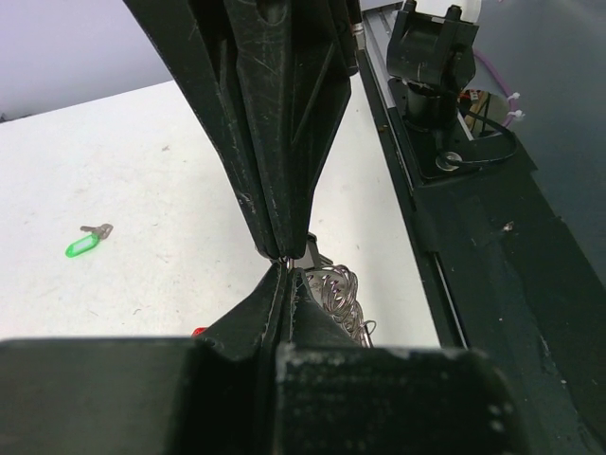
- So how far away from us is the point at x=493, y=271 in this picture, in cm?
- Around 37.3 centimetres
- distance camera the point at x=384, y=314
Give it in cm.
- Around 37.2 centimetres
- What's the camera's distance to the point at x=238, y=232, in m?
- Around 0.462 metres
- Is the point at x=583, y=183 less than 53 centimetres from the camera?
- Yes
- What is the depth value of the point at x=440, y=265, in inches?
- Around 15.4 inches
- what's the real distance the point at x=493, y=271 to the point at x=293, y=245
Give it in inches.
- Around 12.3 inches
